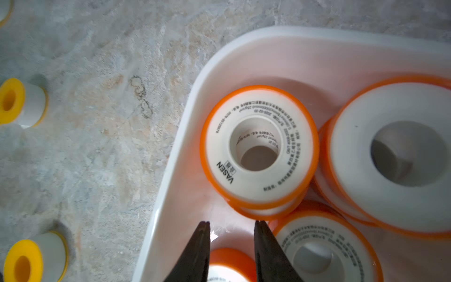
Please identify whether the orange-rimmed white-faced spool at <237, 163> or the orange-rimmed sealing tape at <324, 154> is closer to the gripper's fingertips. The orange-rimmed white-faced spool
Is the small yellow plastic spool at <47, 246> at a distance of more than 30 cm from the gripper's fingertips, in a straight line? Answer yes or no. No
